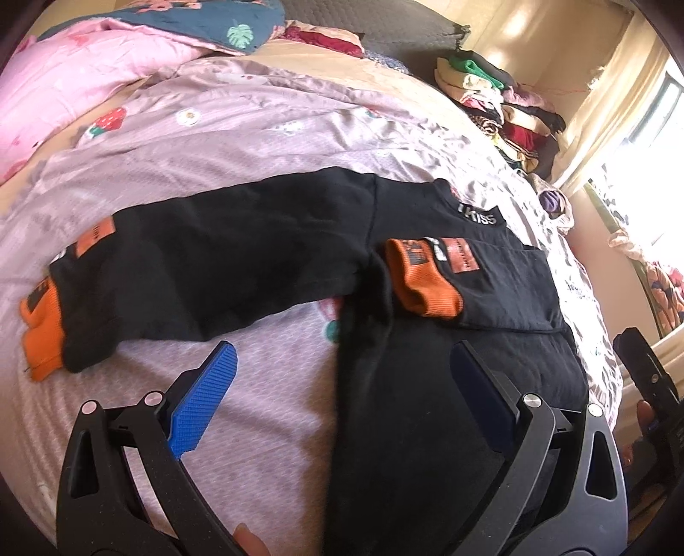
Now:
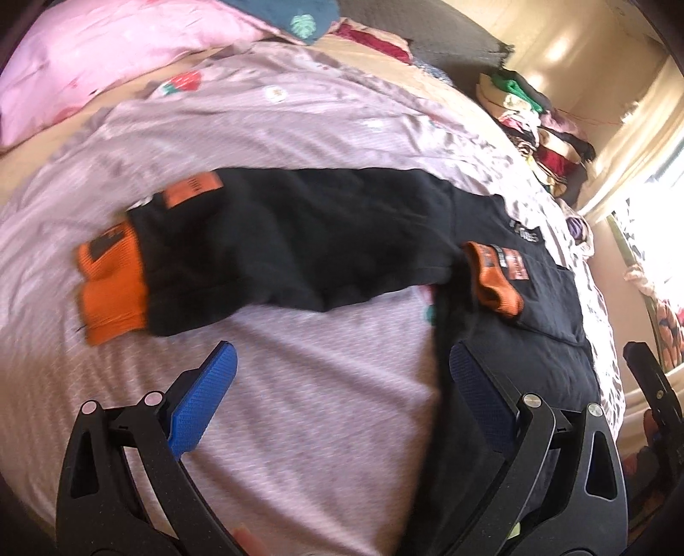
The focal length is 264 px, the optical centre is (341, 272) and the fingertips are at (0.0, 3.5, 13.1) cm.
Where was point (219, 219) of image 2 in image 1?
[111, 263]
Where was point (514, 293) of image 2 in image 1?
[450, 291]
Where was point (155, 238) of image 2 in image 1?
[69, 286]
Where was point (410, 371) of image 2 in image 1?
[298, 399]
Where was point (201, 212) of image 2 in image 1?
[98, 259]
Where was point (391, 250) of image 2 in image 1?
[280, 267]
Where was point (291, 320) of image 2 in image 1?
[174, 352]
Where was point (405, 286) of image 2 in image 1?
[290, 305]
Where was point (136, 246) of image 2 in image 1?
[57, 296]
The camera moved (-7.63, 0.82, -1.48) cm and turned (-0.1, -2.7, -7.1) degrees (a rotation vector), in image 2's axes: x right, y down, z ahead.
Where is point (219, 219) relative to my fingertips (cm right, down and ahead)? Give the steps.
Match in image 1: (111, 263)
Lens distortion: too large to triangulate
Estimated depth ~ 15.0 cm
Right of the camera ~ -7.6 cm
Down from the camera ~ -3.3 cm
Offset = (right, down, depth) - fingertips = (-7.6, -3.3, 15.0) - (0.0, 3.5, 13.1) = (-7.6, -6.8, 1.9) cm
Between the fingers? no
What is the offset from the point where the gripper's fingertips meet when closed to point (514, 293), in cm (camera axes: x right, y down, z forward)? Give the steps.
Match in image 1: (450, 291)
Lens distortion: too large to triangulate
Estimated depth ~ 23.6 cm
Right of the camera ~ 18.3 cm
Down from the camera ~ 2.2 cm
Offset = (right, down, depth) - fingertips = (18.3, 2.2, 23.6) - (0.0, 3.5, 13.1) = (18.3, -1.3, 10.5) cm
Between the fingers? no
